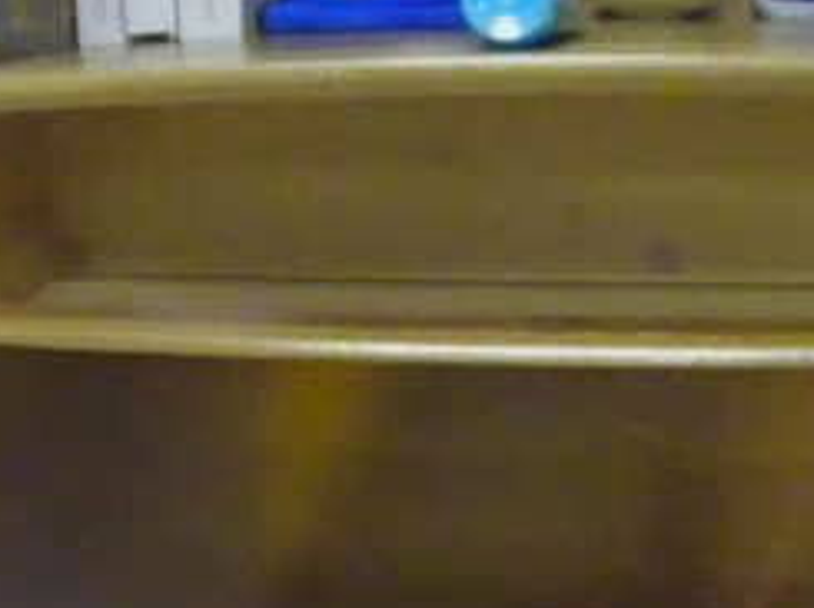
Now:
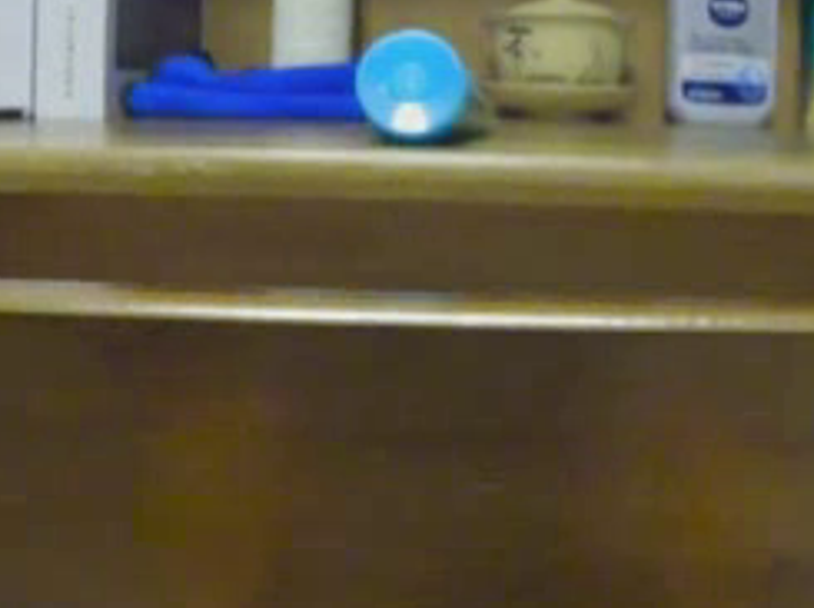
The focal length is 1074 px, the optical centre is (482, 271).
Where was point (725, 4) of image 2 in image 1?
out of view
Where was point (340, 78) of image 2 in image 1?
out of view
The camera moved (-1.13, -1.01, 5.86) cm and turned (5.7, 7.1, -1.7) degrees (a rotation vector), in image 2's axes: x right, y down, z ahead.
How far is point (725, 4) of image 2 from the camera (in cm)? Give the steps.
Match in image 1: out of view, so can't triangulate
Estimated depth ≈ 56.7 cm
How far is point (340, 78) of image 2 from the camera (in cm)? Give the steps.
Match in image 1: out of view, so can't triangulate
Estimated depth ≈ 48.4 cm
